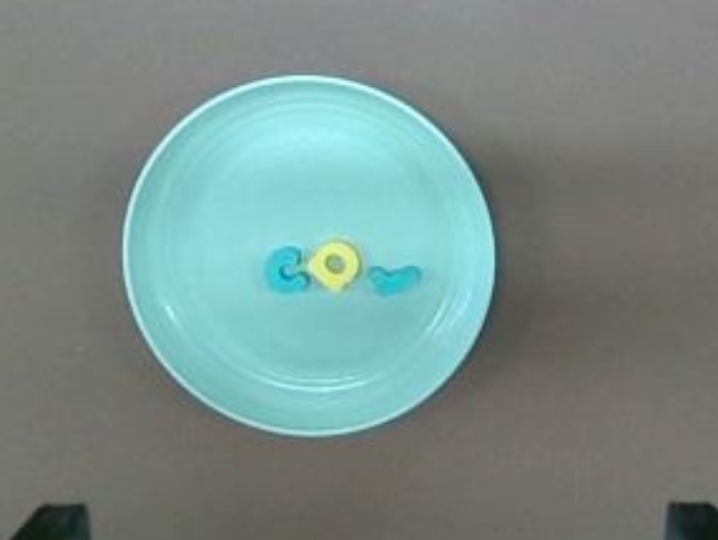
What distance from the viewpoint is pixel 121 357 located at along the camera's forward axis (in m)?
0.58

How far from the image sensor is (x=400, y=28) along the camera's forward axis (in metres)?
0.51

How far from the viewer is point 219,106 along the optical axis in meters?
0.51

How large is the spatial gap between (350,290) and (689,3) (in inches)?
9.51

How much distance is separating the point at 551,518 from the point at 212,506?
198 millimetres

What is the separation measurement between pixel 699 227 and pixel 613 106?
84 mm

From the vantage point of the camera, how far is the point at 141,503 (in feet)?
1.96

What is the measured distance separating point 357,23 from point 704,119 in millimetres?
196

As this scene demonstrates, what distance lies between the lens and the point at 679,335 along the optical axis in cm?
54.6

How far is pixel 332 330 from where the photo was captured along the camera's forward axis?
553mm

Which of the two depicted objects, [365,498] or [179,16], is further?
[365,498]

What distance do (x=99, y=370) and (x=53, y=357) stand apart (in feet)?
0.09

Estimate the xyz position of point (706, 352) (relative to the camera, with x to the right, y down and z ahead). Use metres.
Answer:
(0.198, 0.047, 0.547)

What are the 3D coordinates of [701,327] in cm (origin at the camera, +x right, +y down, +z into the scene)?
(19.4, 3.3, 54.4)

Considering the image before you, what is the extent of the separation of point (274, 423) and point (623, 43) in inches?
11.06

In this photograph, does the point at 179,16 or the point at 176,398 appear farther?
the point at 176,398

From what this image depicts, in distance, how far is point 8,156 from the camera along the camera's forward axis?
549 millimetres

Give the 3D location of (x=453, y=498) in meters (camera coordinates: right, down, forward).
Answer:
(0.056, 0.132, 0.583)

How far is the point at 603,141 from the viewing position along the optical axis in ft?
1.71

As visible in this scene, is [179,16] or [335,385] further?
[335,385]

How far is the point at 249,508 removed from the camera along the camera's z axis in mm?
594
